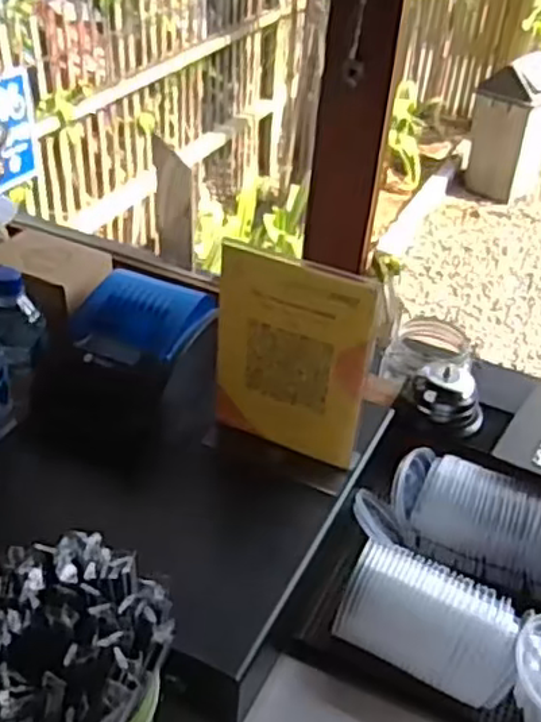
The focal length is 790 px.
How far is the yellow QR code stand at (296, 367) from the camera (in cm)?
72.9
